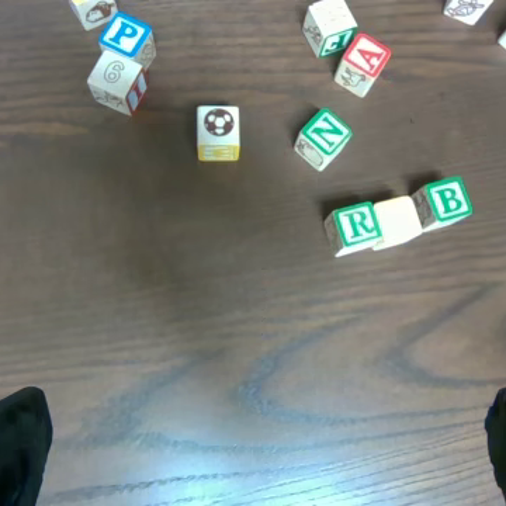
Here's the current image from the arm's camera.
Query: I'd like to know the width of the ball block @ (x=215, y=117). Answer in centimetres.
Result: roughly 3.0 centimetres
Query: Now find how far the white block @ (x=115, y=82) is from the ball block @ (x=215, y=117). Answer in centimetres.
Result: The distance is about 7.5 centimetres.
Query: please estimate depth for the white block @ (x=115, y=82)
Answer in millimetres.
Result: Maybe 323 millimetres.
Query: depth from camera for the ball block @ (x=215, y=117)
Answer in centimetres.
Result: 32.5 centimetres, roughly.
